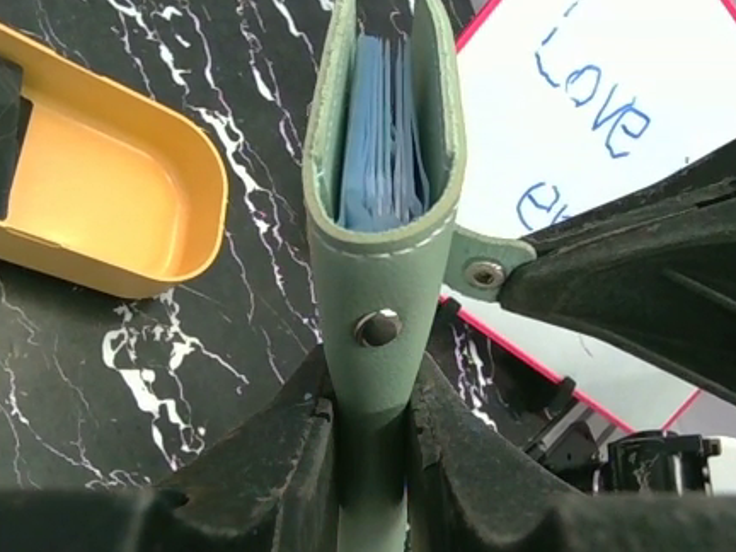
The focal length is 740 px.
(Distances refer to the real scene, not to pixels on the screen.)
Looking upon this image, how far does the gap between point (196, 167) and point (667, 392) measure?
47.9 cm

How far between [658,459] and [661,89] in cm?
26.6

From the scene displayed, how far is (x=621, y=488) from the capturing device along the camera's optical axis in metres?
0.527

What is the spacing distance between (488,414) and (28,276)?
14.38 inches

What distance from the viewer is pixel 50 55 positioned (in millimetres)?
366

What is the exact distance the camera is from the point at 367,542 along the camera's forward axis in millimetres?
142

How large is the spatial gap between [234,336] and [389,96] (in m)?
0.350

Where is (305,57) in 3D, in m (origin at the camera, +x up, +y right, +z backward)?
(0.168, -0.047, -0.567)

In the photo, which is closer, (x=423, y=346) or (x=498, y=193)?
(x=423, y=346)

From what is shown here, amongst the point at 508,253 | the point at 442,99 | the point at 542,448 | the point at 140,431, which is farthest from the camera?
the point at 542,448

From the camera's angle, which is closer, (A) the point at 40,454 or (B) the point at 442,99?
(B) the point at 442,99

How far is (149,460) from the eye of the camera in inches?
15.18

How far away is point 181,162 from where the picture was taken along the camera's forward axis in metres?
0.432

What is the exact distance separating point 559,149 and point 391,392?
45.3cm

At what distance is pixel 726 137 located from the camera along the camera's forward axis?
1.852ft

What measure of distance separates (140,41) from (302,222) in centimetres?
15.5

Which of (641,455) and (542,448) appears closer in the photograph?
(641,455)

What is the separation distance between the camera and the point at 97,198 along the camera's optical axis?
40.5 centimetres

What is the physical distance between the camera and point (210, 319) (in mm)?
437

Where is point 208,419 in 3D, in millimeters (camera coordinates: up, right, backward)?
(-81, -89, -417)

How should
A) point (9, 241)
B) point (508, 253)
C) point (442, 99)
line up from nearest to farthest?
point (442, 99)
point (508, 253)
point (9, 241)

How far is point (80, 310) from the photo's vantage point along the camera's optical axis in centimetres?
38.3

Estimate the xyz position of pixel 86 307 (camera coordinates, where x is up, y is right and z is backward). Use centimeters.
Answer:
(-1.6, -14.6, -38.6)
